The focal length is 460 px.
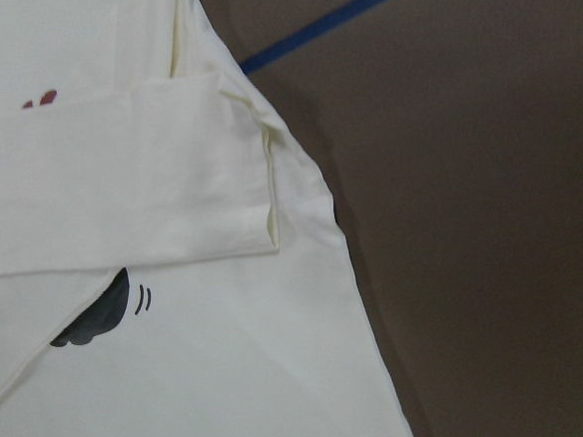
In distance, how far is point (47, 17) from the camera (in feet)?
1.202

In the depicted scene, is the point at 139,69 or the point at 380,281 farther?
the point at 139,69

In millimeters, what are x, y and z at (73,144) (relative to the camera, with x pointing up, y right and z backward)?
(56, -164, -352)

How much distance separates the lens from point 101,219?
33.9 centimetres

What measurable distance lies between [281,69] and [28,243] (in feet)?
0.817

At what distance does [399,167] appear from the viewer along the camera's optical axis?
256 mm

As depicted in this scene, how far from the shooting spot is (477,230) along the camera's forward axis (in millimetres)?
240

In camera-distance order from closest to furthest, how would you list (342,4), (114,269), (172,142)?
(342,4) → (172,142) → (114,269)

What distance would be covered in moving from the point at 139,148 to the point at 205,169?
53 mm

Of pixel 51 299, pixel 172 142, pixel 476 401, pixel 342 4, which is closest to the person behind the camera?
pixel 476 401

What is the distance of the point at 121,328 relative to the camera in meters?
0.336

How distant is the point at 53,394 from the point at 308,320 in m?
0.226

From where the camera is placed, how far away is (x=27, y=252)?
37.4 cm

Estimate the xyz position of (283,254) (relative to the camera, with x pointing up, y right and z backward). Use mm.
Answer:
(-22, -5, -283)

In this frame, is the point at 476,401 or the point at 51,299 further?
the point at 51,299

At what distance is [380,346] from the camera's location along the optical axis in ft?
0.860

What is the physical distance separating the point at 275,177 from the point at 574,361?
0.615 feet

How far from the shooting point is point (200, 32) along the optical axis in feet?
0.999

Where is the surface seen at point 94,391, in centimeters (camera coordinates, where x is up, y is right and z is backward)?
(-12.8, -14.6, -34.5)

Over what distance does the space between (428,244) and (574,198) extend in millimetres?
74

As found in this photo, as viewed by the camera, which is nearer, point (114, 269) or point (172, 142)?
point (172, 142)

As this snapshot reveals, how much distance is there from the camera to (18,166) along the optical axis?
37.8 centimetres

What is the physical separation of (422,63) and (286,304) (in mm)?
160
